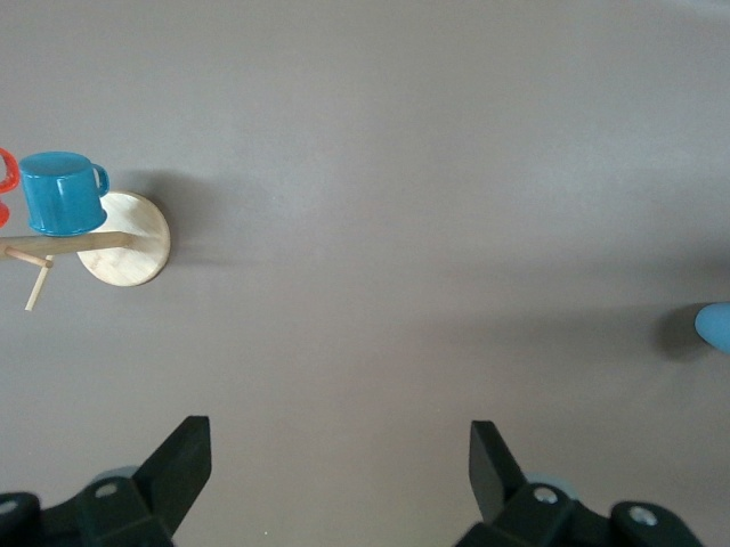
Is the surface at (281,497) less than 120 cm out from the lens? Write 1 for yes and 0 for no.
1
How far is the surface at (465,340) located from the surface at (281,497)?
approximately 36.4 cm
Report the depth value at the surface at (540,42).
approximately 56.5 cm
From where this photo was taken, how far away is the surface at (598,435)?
approximately 63.5 cm
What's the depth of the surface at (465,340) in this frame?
approximately 62.0 cm
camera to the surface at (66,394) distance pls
approximately 64.6 cm
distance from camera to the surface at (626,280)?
approximately 60.3 cm
